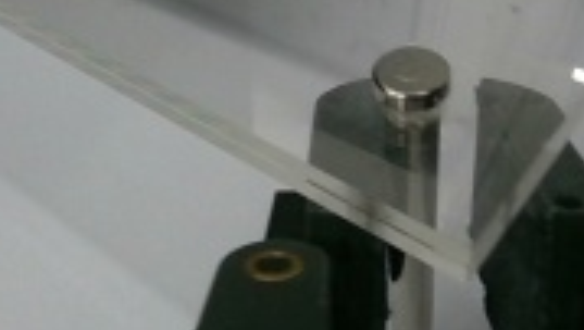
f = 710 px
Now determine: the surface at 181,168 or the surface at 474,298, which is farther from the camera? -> The surface at 181,168.
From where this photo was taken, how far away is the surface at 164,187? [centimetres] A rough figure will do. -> Approximately 15 cm.
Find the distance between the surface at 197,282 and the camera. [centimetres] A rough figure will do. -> Approximately 14 cm.
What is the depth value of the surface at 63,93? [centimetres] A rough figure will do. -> Approximately 18 cm.
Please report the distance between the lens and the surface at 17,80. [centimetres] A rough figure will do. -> Approximately 18 cm.
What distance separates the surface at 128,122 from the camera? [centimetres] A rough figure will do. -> Approximately 17 cm.
